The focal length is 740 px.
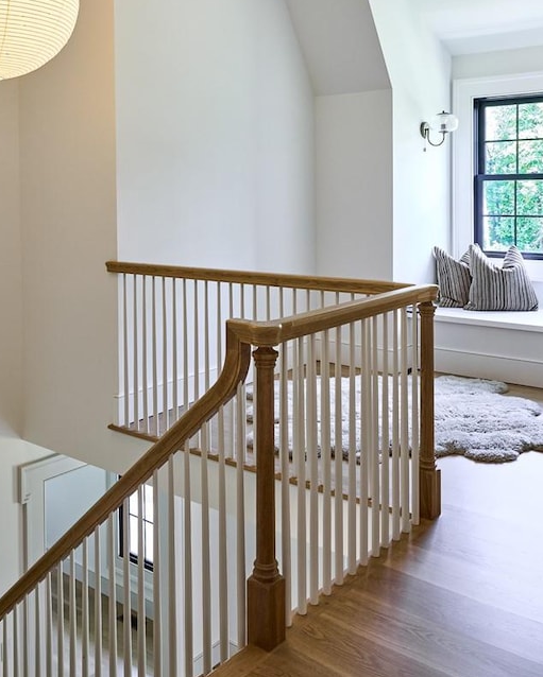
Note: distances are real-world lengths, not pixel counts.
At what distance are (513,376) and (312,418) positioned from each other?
3308mm

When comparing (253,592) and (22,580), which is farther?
(22,580)

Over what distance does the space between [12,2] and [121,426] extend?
2447 millimetres

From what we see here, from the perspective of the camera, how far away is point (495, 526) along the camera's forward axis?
3.08 meters

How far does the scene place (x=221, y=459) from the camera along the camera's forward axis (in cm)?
222

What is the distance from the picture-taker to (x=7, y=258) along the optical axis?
4.81 meters

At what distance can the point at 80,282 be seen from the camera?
4495 mm

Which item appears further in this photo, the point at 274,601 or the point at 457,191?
the point at 457,191

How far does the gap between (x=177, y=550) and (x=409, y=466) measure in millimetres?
3486

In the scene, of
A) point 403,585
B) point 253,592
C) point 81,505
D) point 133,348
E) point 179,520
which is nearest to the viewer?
point 253,592

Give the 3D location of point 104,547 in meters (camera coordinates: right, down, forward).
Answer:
(-1.59, 1.99, 7.12)

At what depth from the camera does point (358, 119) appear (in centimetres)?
532

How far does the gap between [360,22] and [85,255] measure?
95.0 inches

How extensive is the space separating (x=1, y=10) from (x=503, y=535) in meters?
2.78

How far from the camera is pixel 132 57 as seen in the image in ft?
13.6

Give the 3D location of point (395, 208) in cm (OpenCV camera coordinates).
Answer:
(89, -94, 532)

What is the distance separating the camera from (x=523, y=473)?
369 cm

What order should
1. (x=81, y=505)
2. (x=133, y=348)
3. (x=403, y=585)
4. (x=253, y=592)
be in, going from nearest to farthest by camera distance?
(x=253, y=592)
(x=403, y=585)
(x=133, y=348)
(x=81, y=505)

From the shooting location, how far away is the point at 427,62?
5.67 metres

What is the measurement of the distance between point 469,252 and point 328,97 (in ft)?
5.37

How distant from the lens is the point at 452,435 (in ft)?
13.5

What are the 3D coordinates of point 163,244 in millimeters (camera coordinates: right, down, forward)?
(-656, -570, 4457)

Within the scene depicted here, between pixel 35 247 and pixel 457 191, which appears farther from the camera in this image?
pixel 457 191
